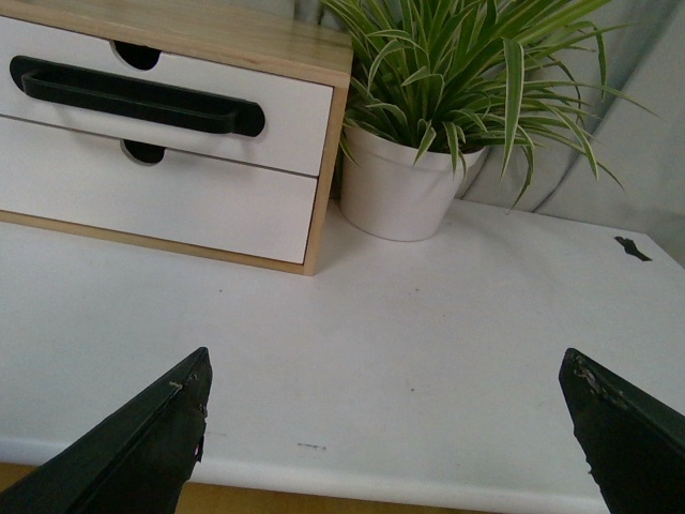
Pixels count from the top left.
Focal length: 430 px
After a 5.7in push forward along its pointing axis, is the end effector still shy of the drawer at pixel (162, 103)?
Yes
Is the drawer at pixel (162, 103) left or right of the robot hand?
To reach the drawer at pixel (162, 103), the hand has to go left.
